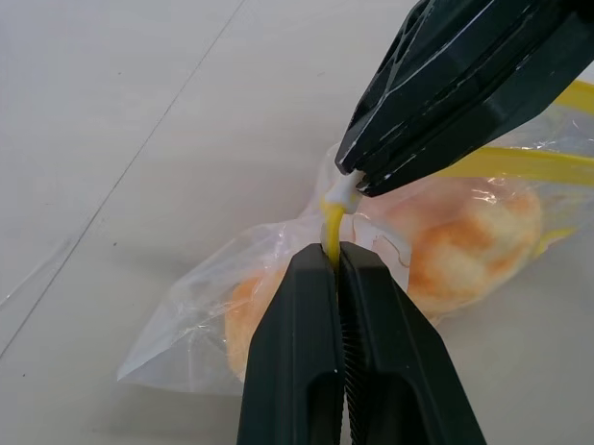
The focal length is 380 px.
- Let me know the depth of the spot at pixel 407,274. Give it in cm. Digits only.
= 12.9
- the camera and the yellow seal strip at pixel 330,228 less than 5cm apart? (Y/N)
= N
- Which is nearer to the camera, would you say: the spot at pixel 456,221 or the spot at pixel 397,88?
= spot at pixel 397,88
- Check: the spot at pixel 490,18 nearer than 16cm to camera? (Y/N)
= Y
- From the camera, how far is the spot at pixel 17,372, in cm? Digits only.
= 17.0
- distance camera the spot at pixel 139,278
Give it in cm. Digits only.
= 18.8
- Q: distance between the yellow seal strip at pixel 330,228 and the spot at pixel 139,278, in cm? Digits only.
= 13.6
